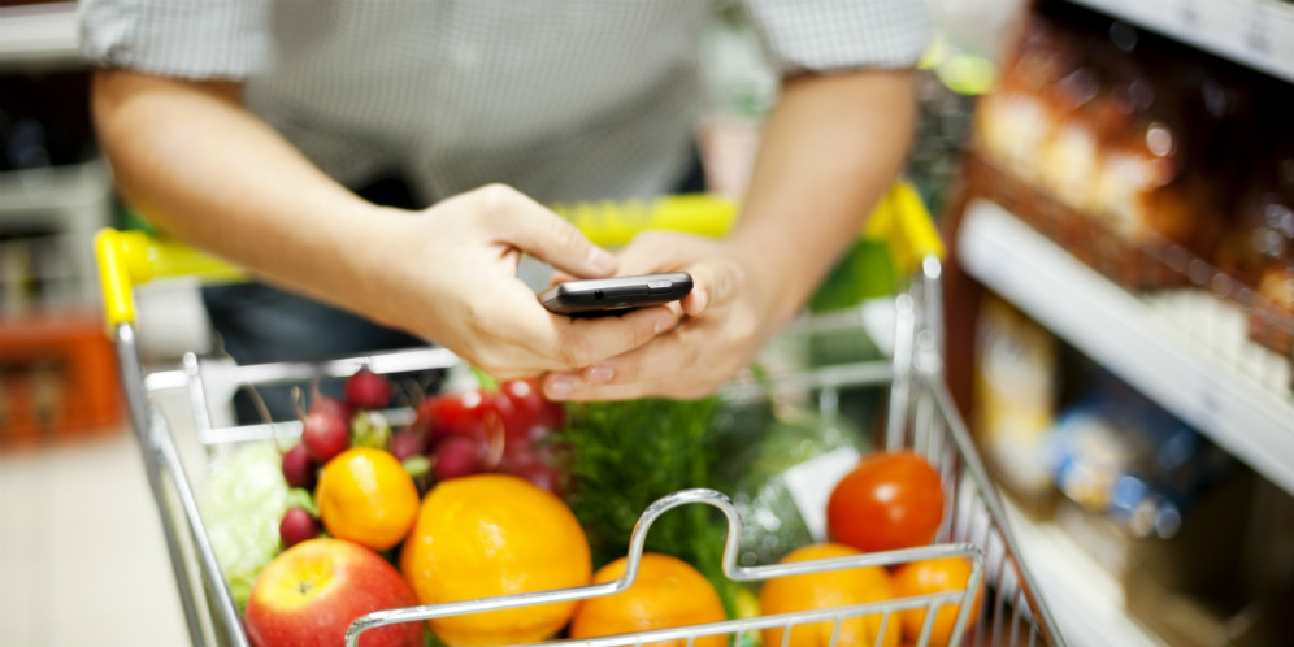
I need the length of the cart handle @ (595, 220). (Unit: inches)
around 19.3 inches

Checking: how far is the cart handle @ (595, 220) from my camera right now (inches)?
About 35.2 inches from the camera.

